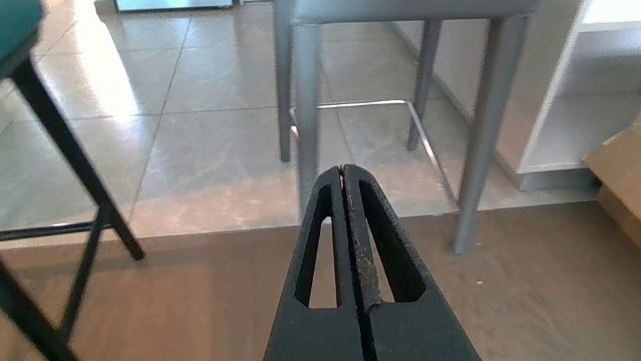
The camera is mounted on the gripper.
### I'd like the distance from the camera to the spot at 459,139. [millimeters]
Around 1362 mm.

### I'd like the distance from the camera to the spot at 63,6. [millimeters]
Around 2389 mm.

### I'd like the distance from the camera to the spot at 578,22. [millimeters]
Around 826 mm.

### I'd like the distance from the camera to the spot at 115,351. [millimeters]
Around 789 mm.

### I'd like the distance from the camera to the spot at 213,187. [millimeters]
Around 1170 mm.

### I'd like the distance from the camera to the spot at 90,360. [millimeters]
Around 771 mm.

